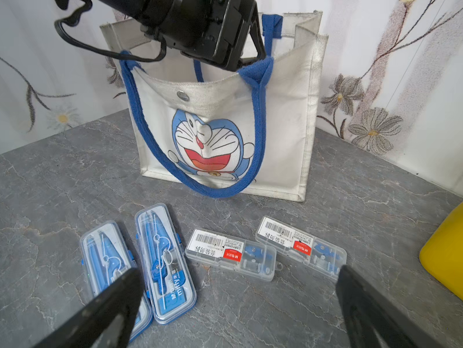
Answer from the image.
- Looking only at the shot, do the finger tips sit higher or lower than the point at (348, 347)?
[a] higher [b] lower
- [a] higher
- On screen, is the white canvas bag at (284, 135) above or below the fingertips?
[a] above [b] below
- [a] above
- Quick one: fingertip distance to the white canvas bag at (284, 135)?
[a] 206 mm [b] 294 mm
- [a] 206 mm
